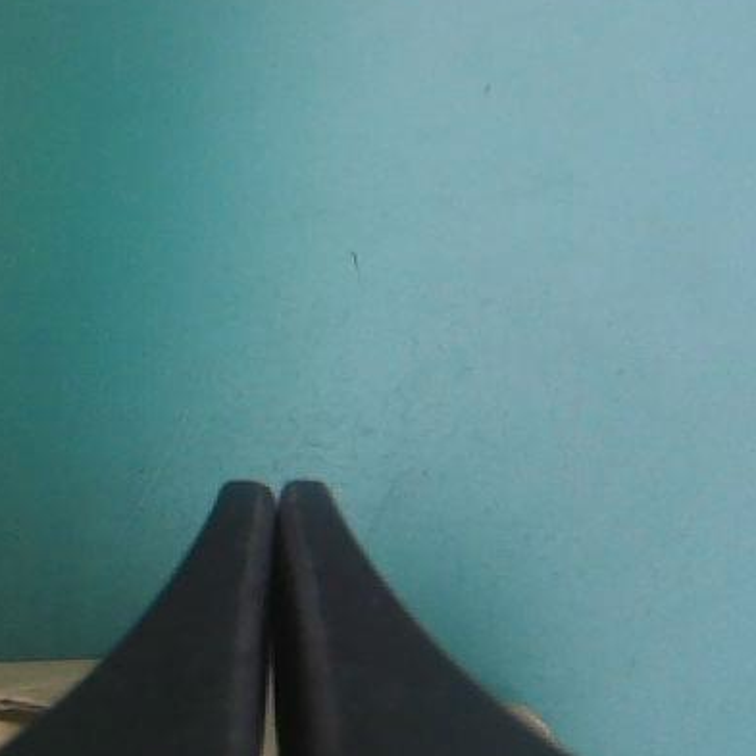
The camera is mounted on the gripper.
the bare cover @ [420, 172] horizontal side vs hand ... Right
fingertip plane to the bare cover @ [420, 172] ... 10.7 inches
